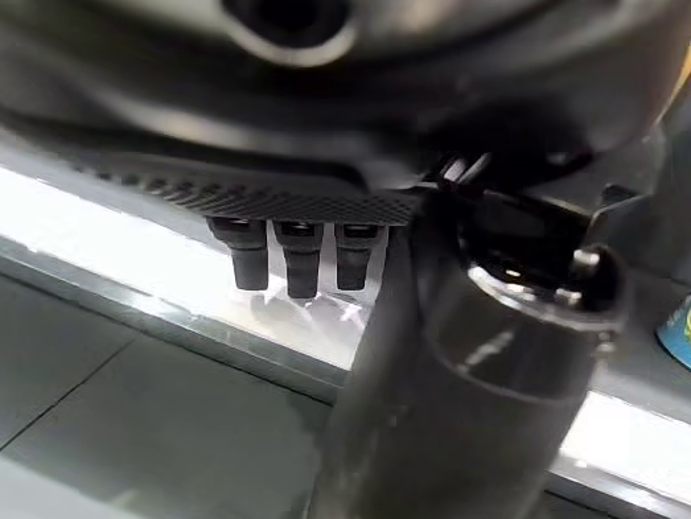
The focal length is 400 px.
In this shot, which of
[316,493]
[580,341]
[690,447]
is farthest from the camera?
[690,447]

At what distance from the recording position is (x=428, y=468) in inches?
2.46

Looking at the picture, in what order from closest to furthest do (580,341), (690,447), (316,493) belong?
(580,341), (316,493), (690,447)

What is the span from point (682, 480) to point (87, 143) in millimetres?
194

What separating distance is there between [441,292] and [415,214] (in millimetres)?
16

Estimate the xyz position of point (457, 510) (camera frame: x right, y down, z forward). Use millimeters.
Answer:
(19, 42, 64)

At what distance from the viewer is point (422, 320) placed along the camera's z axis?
0.058m

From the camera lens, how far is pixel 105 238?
0.165 metres

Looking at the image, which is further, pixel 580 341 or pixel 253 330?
pixel 253 330

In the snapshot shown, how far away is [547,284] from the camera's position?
5.6 centimetres

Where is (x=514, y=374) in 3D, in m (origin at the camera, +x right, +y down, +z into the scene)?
(0.023, 0.016, 0.053)

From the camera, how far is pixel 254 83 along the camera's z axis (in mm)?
49

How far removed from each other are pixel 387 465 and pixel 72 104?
6.8 cm

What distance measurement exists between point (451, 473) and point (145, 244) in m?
0.147

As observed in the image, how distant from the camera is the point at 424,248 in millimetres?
61

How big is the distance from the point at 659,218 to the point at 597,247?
32.8 centimetres

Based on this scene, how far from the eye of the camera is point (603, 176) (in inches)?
2.38

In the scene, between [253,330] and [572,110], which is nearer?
[572,110]

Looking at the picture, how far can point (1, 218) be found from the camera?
0.168 m

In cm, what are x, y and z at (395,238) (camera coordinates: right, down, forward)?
(0.9, -0.4, 7.2)

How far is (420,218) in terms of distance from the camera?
0.064 m

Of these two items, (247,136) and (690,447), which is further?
(690,447)

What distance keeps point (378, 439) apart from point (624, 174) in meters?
0.057
